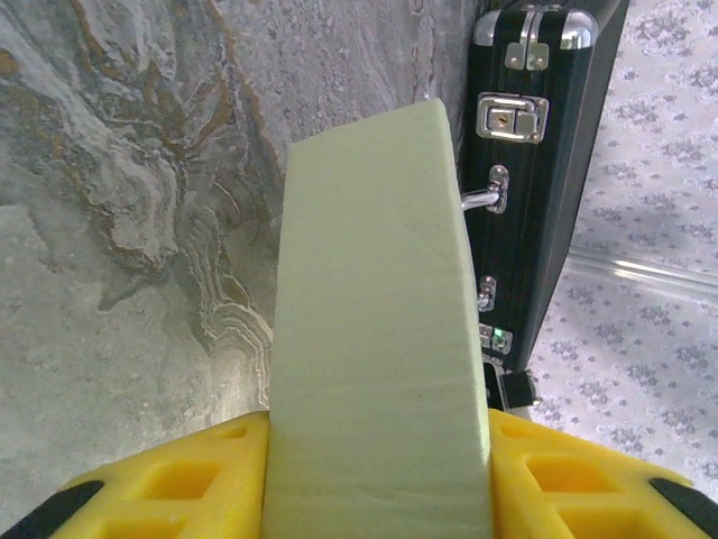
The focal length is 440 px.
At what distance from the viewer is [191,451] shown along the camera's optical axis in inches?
2.84

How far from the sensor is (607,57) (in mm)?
303

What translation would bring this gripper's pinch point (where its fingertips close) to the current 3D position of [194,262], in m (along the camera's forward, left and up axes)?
(0.028, 0.048, 0.037)

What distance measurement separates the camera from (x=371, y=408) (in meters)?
0.08

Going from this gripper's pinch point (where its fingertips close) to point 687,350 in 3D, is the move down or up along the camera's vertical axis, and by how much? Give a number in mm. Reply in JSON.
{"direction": "down", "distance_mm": 106}

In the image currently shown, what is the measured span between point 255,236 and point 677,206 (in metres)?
0.74

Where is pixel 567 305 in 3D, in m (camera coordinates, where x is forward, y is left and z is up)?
(0.863, -0.399, -0.070)

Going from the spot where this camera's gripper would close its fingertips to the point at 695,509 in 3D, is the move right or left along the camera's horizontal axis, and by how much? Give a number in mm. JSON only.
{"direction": "right", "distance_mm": 40}

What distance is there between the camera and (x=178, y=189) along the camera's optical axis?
0.363 feet

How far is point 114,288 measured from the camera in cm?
10.2

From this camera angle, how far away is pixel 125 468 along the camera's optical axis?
6.7 centimetres

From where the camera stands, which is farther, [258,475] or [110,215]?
[110,215]

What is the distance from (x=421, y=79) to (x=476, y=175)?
0.10m

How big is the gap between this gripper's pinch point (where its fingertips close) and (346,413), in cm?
2.0

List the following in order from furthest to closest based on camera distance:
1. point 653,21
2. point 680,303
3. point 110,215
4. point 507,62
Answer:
point 680,303 → point 653,21 → point 507,62 → point 110,215

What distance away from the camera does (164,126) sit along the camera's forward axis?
102 mm

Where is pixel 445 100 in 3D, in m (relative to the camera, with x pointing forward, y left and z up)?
(0.249, -0.046, 0.096)

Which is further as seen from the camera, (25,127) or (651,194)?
(651,194)

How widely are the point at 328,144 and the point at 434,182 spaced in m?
0.03

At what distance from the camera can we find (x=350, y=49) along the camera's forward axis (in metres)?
0.16

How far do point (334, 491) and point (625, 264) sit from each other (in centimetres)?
92.1

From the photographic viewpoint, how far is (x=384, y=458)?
0.07 metres

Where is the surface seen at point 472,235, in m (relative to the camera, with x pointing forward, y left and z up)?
(0.326, -0.080, 0.026)

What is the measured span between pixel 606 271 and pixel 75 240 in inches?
36.63

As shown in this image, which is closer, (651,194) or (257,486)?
(257,486)

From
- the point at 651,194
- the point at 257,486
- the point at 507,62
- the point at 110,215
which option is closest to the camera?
the point at 257,486

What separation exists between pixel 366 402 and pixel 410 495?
1.6cm
